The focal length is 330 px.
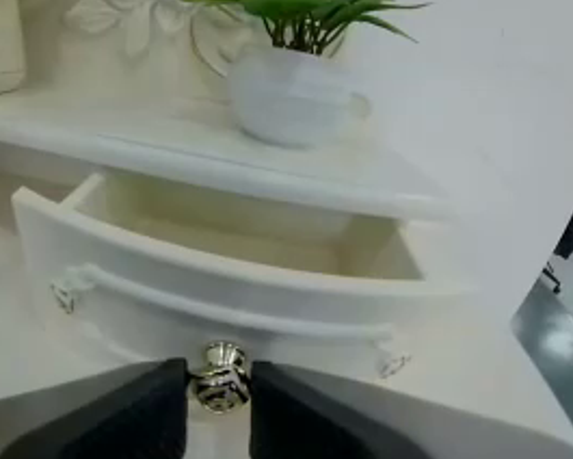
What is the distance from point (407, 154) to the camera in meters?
0.275

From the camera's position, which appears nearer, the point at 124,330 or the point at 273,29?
the point at 124,330

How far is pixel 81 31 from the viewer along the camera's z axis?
18.9 centimetres

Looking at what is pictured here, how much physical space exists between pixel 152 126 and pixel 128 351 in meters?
0.103

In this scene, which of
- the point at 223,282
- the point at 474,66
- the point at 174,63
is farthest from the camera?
the point at 474,66

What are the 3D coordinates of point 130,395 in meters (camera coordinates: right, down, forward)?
(-0.040, 0.046, 0.077)

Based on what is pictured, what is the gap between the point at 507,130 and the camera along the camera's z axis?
0.927 ft

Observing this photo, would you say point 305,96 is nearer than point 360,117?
Yes

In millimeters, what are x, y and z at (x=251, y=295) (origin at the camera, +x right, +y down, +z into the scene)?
(-11, 21, 105)

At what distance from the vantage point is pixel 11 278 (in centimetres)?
14.6

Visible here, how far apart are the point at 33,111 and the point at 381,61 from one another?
238 mm

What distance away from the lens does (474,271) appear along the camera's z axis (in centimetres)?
36.2

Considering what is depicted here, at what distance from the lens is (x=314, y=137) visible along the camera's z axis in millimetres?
152

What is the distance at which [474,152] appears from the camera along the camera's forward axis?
0.287 metres

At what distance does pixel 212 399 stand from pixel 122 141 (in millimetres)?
104

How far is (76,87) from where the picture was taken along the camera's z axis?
210mm
